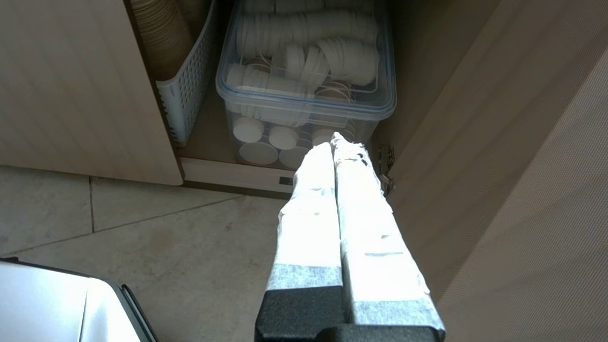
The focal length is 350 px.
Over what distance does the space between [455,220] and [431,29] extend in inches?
11.12

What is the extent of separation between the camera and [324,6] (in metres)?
0.696

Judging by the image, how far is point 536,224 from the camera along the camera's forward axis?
0.280m

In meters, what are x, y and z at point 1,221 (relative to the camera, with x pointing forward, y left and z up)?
(0.679, 0.597, -0.099)

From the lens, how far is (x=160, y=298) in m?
0.644

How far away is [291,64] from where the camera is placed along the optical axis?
0.603 m

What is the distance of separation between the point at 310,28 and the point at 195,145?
0.334m

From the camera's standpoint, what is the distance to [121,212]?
28.33 inches

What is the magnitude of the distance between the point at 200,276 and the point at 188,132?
28.8 cm

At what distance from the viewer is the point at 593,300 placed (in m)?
0.231

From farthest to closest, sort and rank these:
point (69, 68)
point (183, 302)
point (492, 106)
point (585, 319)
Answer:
point (183, 302) → point (69, 68) → point (492, 106) → point (585, 319)

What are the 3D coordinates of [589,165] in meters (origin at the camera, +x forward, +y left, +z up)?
(0.235, -0.196, 0.004)

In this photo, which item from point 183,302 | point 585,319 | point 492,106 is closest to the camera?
point 585,319

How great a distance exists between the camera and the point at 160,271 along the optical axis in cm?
67.0

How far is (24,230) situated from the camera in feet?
2.218

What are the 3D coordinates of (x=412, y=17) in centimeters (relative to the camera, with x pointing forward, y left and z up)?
(58.7, -18.5, 26.2)

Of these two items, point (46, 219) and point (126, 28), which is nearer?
point (126, 28)

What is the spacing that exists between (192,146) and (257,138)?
6.66 inches

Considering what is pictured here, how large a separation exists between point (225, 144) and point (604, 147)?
2.069ft

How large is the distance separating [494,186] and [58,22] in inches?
19.53

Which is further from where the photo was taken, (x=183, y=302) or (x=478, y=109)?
(x=183, y=302)

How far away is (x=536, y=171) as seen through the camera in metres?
0.281

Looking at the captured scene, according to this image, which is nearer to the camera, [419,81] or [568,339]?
[568,339]
